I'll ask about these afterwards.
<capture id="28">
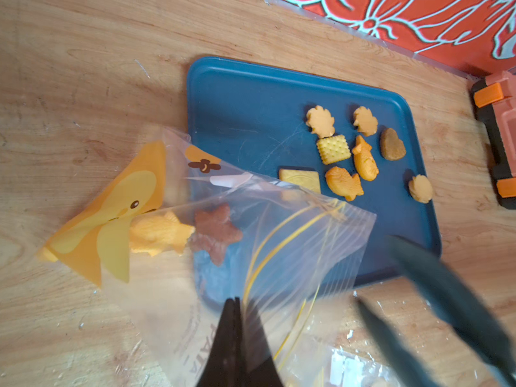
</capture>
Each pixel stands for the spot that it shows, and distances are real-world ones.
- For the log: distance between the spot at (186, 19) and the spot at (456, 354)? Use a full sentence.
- The spot at (456, 354) lies at a distance from the spot at (186, 19) of about 22.8 in.
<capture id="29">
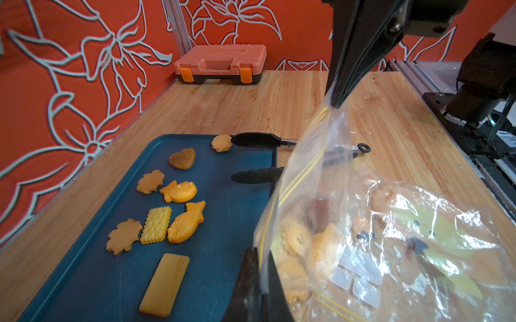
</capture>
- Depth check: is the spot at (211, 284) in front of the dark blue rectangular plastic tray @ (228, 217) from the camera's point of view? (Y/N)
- Y
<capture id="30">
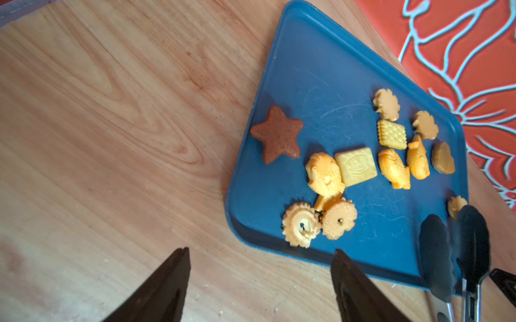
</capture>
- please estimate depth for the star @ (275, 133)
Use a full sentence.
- The star @ (275, 133) sits 6.5 in from the camera.
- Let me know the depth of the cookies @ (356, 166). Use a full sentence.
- From the viewpoint of this photo, the cookies @ (356, 166) are 8.2 in away.
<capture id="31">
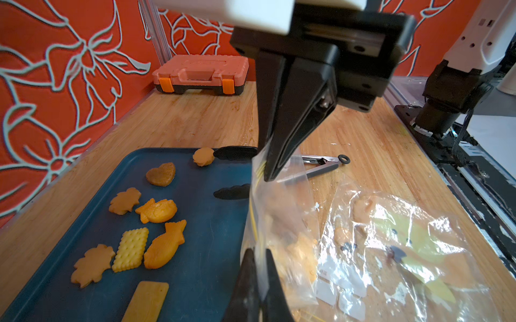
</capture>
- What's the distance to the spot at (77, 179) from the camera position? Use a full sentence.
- From where the picture was taken, the spot at (77, 179) is about 13.3 in away.
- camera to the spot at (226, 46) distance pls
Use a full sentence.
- Relative to the camera, the spot at (226, 46) sits at a depth of 25.7 in.
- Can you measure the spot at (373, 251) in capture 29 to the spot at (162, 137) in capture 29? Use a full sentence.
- As the crow flies, the spot at (373, 251) in capture 29 to the spot at (162, 137) in capture 29 is 16.7 in.
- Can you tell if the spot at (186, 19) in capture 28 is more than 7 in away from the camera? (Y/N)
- Y
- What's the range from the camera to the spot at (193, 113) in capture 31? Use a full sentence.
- The depth at the spot at (193, 113) in capture 31 is 19.4 in.
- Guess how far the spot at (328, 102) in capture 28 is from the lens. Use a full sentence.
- Measured from the camera, the spot at (328, 102) in capture 28 is 13.0 in away.
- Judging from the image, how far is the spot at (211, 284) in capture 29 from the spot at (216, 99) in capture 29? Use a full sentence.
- The Euclidean distance from the spot at (211, 284) in capture 29 to the spot at (216, 99) in capture 29 measures 16.6 in.
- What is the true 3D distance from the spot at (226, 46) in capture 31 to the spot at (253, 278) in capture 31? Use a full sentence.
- Between the spot at (226, 46) in capture 31 and the spot at (253, 278) in capture 31, the distance is 28.5 in.
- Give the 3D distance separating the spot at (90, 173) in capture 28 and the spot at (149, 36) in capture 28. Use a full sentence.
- The straight-line distance between the spot at (90, 173) in capture 28 and the spot at (149, 36) in capture 28 is 6.3 in.
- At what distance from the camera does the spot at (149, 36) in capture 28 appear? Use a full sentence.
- Along the camera's viewing axis, the spot at (149, 36) in capture 28 is 9.2 in out.
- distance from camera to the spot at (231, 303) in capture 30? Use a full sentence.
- The spot at (231, 303) in capture 30 has a depth from the camera of 5.9 in.
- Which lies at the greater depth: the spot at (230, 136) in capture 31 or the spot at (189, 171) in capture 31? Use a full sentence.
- Depth comparison of the spot at (230, 136) in capture 31 and the spot at (189, 171) in capture 31: the farther is the spot at (230, 136) in capture 31.
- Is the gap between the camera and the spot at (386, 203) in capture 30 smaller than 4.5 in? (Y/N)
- N
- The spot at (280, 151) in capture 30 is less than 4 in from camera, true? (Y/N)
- N
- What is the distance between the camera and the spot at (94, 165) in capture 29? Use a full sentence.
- The distance between the camera and the spot at (94, 165) in capture 29 comes out to 14.4 in.
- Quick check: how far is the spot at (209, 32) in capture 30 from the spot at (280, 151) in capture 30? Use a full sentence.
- From the spot at (209, 32) in capture 30 to the spot at (280, 151) in capture 30 it is 5.3 in.
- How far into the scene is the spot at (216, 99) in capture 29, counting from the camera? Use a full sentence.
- The camera sees the spot at (216, 99) in capture 29 at a depth of 20.2 in.
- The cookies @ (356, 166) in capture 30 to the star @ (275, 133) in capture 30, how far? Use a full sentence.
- The vector from the cookies @ (356, 166) in capture 30 to the star @ (275, 133) in capture 30 has a length of 4.3 in.
